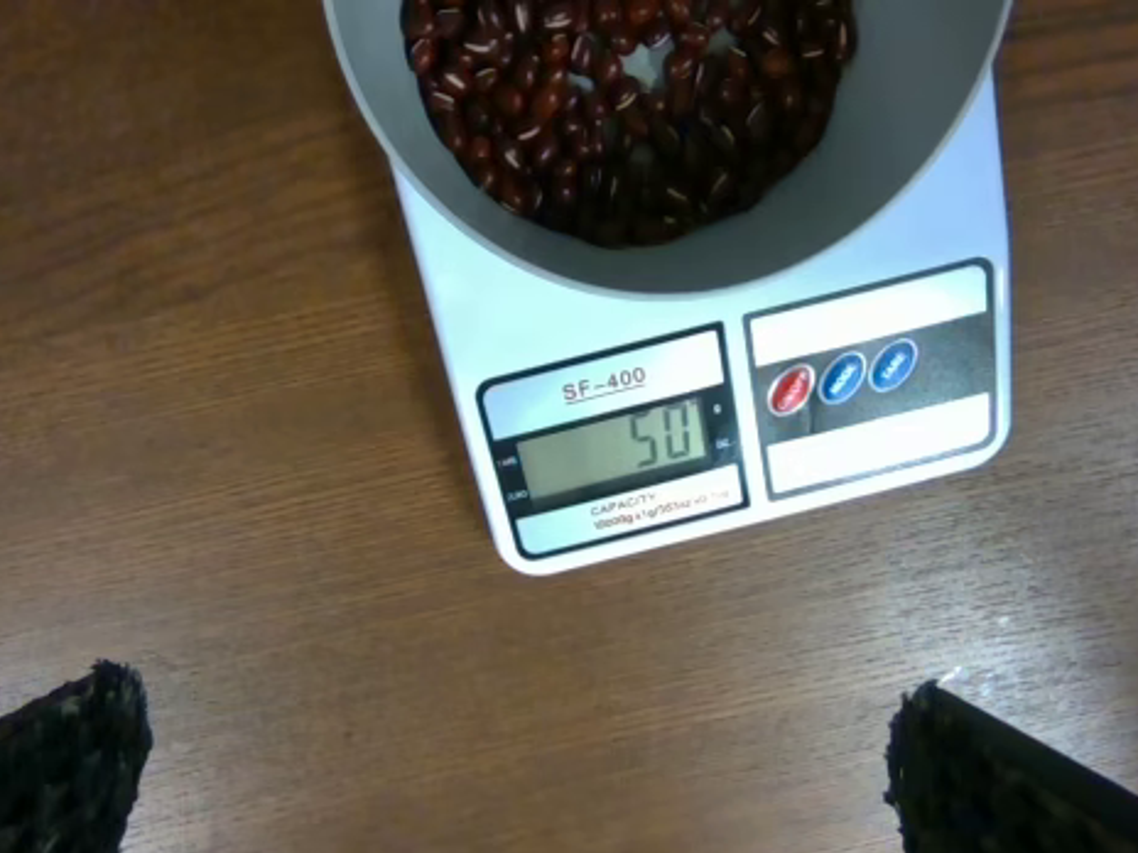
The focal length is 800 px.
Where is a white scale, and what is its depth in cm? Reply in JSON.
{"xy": [675, 417], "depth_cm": 22.0}
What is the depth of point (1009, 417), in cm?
22.8
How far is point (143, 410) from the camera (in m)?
0.232
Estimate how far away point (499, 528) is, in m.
0.228
